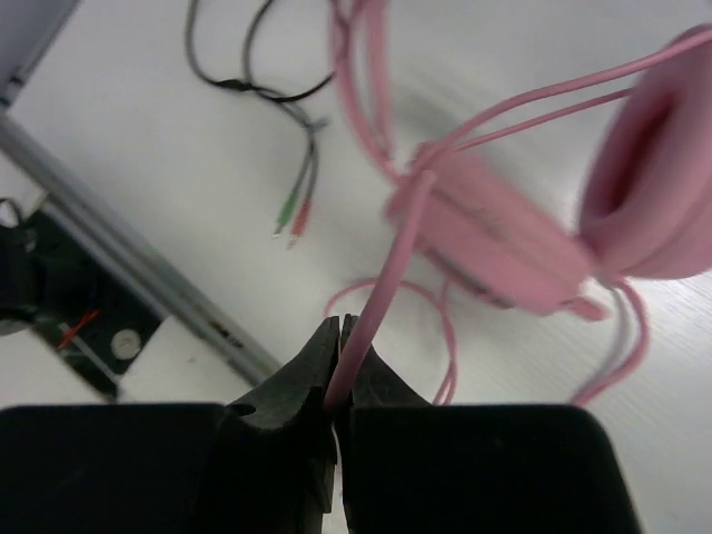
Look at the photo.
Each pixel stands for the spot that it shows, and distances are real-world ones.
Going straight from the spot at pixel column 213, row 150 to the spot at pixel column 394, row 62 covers 19.3 cm.
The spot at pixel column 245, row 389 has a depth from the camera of 40.1 cm.
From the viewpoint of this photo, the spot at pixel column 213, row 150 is 43.1 cm away.
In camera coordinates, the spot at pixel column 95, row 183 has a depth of 46.0 cm.
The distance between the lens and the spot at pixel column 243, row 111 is 42.7 cm.
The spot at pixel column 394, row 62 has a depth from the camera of 39.7 cm.
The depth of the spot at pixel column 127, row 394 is 43.0 cm.
